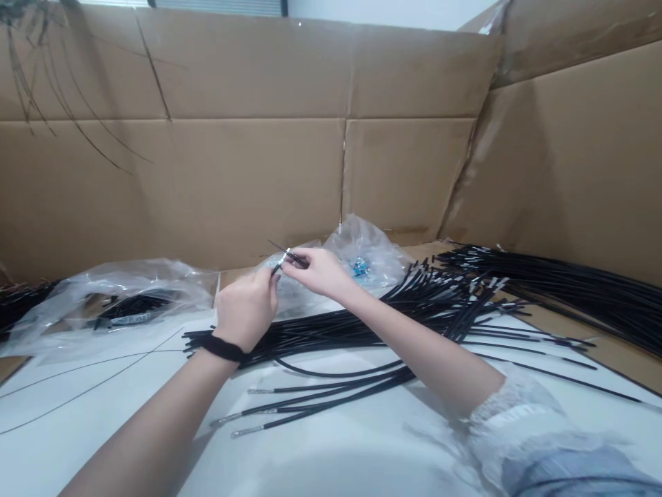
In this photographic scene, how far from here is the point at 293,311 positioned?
401mm

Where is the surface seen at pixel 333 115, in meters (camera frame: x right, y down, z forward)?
(0.003, -0.377, 0.470)

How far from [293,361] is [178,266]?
0.326 metres

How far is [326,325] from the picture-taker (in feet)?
1.164

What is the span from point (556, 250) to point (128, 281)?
86.5 cm

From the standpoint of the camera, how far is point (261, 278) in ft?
0.795

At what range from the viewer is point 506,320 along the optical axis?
17.32 inches

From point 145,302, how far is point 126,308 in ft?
0.113

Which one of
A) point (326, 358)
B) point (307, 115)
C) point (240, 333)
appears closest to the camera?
point (240, 333)

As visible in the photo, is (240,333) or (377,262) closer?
(240,333)

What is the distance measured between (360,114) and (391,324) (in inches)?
21.58

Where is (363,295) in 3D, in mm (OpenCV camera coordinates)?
(34, 70, 255)

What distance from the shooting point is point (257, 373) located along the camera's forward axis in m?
0.294

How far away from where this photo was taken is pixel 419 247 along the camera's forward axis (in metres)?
0.760

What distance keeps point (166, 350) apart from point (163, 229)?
336 millimetres

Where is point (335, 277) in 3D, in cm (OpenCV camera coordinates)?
(0.4, 4.3, 25.5)

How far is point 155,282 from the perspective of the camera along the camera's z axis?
12.52 inches

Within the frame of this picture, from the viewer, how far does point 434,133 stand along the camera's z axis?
58.5 cm

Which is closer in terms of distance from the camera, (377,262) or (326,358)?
(326,358)

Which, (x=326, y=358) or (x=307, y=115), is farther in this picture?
(x=307, y=115)

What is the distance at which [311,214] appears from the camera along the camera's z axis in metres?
0.584

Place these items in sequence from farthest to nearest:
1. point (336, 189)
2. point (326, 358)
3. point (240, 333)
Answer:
point (336, 189), point (326, 358), point (240, 333)

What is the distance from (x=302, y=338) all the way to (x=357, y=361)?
8.7 centimetres
